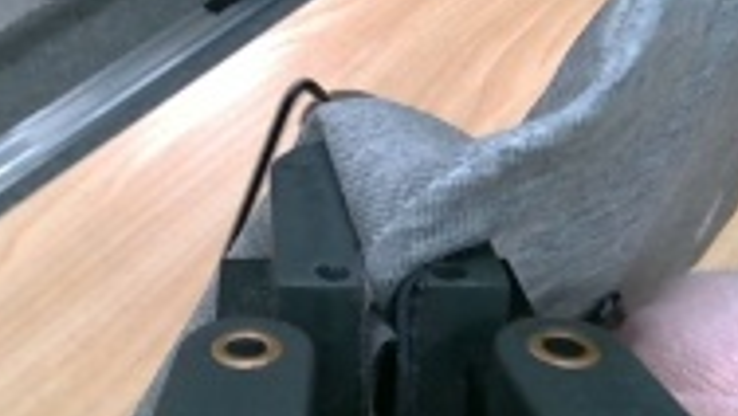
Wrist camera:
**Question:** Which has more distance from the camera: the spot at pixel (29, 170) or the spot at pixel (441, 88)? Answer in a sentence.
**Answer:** Depth comparison of the spot at pixel (441, 88) and the spot at pixel (29, 170): the farther is the spot at pixel (29, 170).

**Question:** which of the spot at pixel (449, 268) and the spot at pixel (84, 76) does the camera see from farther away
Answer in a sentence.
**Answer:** Of the pair the spot at pixel (449, 268) and the spot at pixel (84, 76), the one farther out is the spot at pixel (84, 76).

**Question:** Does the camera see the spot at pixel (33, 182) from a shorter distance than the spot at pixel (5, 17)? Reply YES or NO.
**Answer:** YES.

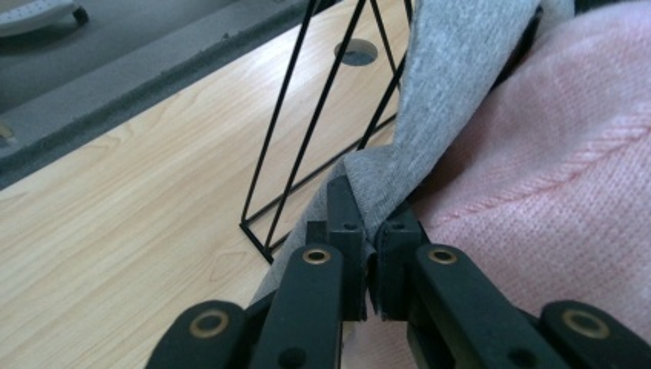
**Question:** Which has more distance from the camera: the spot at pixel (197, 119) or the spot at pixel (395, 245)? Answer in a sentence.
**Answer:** Depth comparison of the spot at pixel (395, 245) and the spot at pixel (197, 119): the farther is the spot at pixel (197, 119).

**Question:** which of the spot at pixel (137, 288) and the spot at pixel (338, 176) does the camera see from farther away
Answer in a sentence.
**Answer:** Of the pair the spot at pixel (137, 288) and the spot at pixel (338, 176), the one farther out is the spot at pixel (137, 288).

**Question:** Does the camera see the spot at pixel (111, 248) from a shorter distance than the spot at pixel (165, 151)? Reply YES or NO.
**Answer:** YES.

